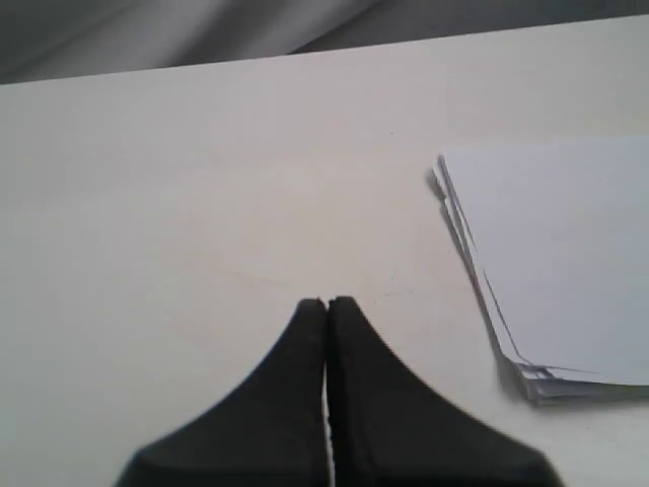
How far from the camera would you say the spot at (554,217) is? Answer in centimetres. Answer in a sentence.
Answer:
The z-distance from the camera to the spot at (554,217) is 35.5 cm.
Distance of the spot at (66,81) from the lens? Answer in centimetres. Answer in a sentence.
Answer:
From the viewpoint of this photo, the spot at (66,81) is 62.0 cm away.
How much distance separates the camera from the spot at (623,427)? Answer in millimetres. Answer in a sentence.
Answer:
From the lens, the spot at (623,427) is about 247 mm away.
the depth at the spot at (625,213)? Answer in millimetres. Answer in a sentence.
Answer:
Measured from the camera, the spot at (625,213) is 354 mm away.
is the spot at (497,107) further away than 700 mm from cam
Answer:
Nope
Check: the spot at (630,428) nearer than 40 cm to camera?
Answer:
Yep
